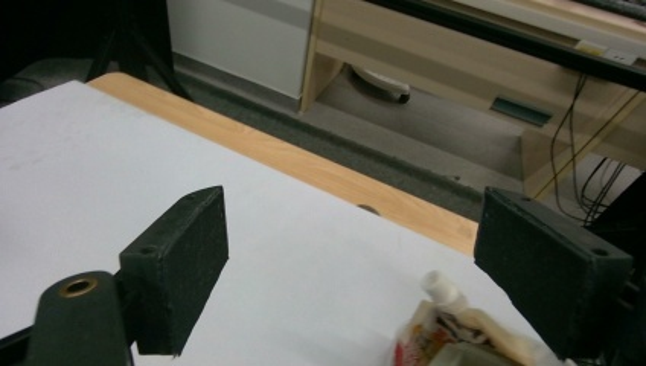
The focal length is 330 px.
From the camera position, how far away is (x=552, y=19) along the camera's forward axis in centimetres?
104.1

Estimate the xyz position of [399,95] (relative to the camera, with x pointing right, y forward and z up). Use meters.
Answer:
(0.457, 1.947, 0.513)

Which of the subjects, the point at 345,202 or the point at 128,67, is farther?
the point at 128,67

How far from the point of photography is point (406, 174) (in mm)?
1487

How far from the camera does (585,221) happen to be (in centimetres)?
140.9

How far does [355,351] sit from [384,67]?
50.73 inches

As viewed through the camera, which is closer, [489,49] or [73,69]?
[489,49]

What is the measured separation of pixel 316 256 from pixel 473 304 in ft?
0.640

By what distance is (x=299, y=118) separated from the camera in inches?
65.05

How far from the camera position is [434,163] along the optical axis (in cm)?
158.0

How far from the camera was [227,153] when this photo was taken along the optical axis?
1.641 feet

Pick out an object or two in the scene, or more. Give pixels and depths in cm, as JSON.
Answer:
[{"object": "spouted pouch", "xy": [448, 327], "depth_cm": 23.3}]

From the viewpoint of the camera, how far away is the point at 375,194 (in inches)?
20.46

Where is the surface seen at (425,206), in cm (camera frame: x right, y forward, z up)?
(16.3, 52.1, -3.8)

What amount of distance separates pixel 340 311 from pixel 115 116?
0.449 metres

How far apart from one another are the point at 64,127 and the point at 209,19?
125.4 cm

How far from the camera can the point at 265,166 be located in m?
0.493

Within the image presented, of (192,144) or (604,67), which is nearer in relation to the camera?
(192,144)
